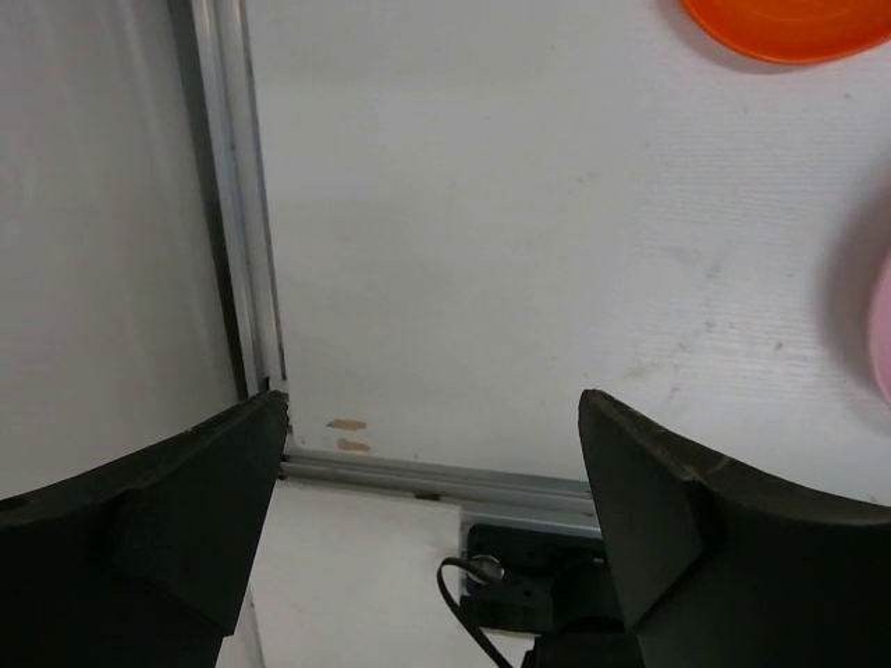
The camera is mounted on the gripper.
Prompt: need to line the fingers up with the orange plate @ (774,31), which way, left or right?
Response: To line up with the orange plate @ (774,31), the gripper must shift right.

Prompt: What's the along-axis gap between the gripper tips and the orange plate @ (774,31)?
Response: Ignoring sideways offset, the orange plate @ (774,31) is ahead of the fingertips along the gripper's pointing direction by 7.9 inches.

